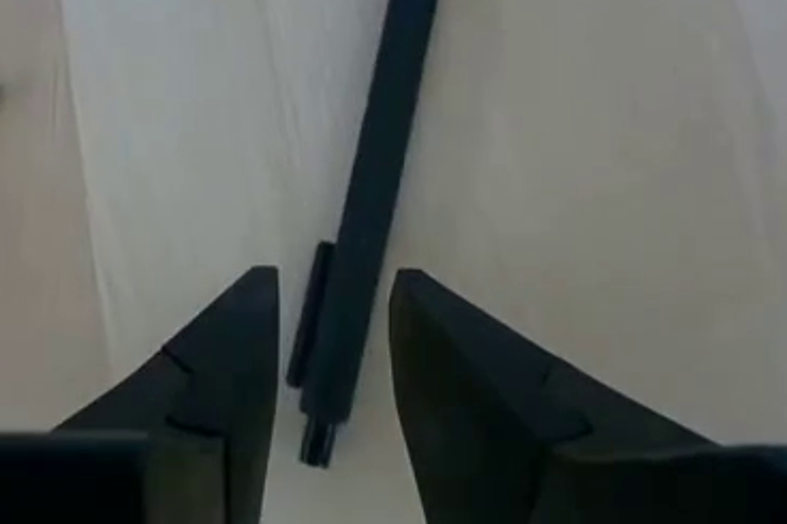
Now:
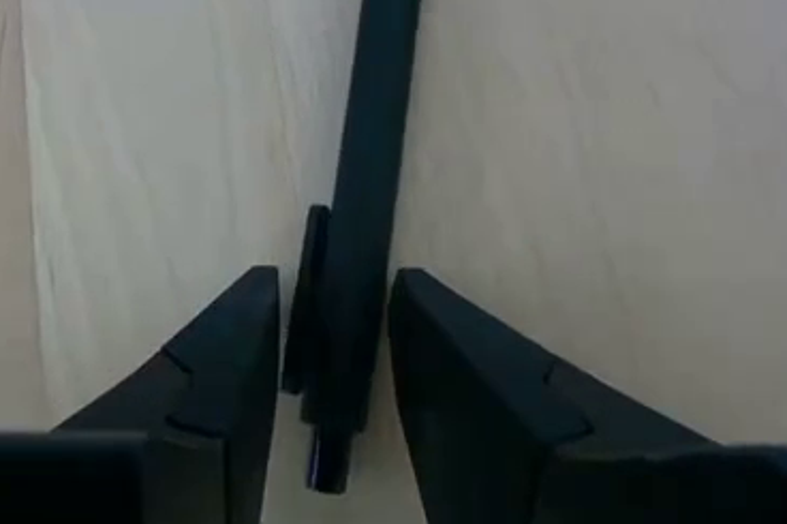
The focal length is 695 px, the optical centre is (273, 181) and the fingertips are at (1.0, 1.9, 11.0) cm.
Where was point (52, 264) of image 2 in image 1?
[109, 274]
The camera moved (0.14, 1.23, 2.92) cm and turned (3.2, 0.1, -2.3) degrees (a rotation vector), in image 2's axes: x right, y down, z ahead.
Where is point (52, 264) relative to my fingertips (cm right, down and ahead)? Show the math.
Match in image 1: (109, 274)
Lens distortion: small
Corrected for the turn = (109, 274) rotated by (-3.2, -0.1, 2.3) degrees = (102, 307)
Parallax in x = 102 - 52 = 50 px
Pixels from centre = 102 - 273 = -171 px
Depth = (focal length · move right - pixels from centre · move ahead) / parallax = (695 · 0.14 - (-171) · 2.92) / 50 = (97.3 - (-499.32)) / 50 = 596.62 / 50 = 11.9 cm
Right of the camera = (x - centre x) · depth / focal length = (52 - 273) · 11.9 / 695 = -3.8 cm
Down from the camera = (y - centre y) · depth / focal length = (264 - 181) · 11.9 / 695 = 1.4 cm
Offset = (right, down, depth) - fingertips = (-3.8, 1.4, 11.9) - (1.0, 1.9, 11.0) = (-4.8, -0.5, 0.9) cm
Between the fingers? maybe
